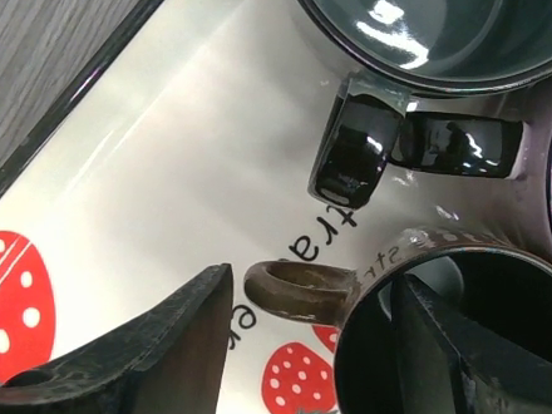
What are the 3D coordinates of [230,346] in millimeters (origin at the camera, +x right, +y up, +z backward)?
(-19, -58, -224)

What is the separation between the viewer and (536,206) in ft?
0.427

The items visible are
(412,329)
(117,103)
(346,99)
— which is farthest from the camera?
(117,103)

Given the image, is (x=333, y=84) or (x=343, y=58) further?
(x=333, y=84)

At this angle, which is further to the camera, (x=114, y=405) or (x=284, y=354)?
(x=284, y=354)

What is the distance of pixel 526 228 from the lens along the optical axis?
0.139m

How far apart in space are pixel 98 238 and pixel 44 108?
0.179 feet

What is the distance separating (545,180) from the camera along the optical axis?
124mm

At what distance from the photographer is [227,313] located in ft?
0.477

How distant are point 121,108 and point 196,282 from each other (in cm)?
10.3

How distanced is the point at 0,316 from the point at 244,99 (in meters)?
0.131

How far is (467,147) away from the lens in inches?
5.33

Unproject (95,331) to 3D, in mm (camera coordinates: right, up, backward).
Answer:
(-73, -51, -225)

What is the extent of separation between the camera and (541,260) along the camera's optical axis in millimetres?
130

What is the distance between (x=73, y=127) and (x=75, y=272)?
58 millimetres

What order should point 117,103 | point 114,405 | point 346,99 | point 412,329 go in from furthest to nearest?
point 117,103 → point 346,99 → point 412,329 → point 114,405

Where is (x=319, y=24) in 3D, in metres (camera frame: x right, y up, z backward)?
(0.010, 0.040, -0.120)

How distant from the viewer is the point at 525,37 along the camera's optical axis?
0.491 feet

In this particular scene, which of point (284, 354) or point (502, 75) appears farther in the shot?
point (284, 354)

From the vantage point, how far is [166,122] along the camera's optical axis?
0.212 m

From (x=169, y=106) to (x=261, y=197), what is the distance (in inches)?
1.94

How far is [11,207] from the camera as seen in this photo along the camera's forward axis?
0.690 ft

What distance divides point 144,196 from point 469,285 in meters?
0.127
